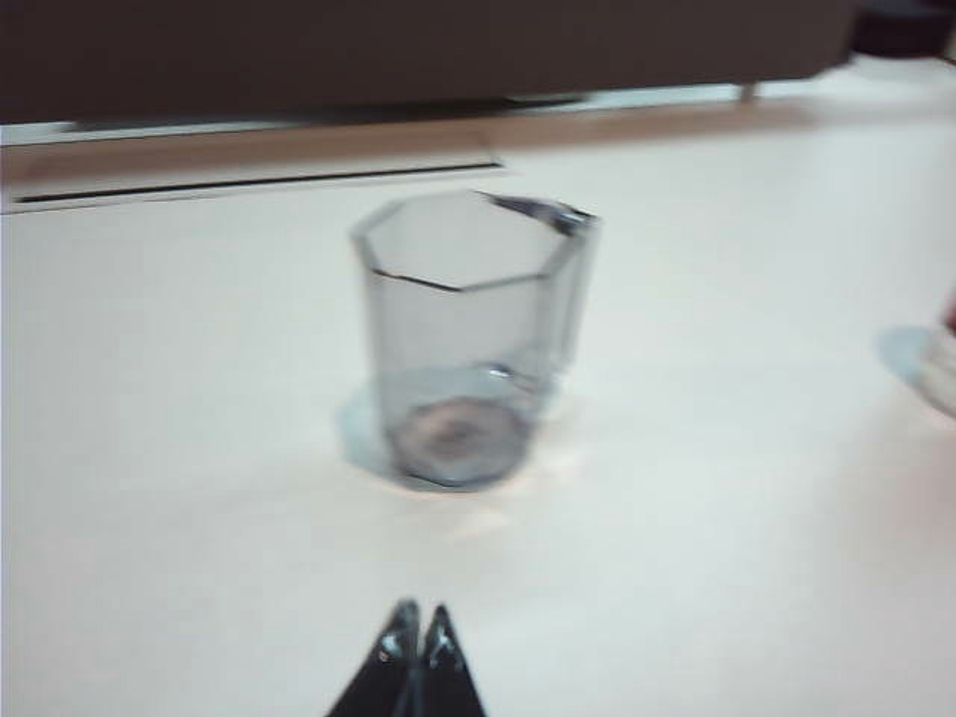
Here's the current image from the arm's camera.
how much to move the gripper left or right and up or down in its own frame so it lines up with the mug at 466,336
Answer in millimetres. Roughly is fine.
left: 1, down: 28
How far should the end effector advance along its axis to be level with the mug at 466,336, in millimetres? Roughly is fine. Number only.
146
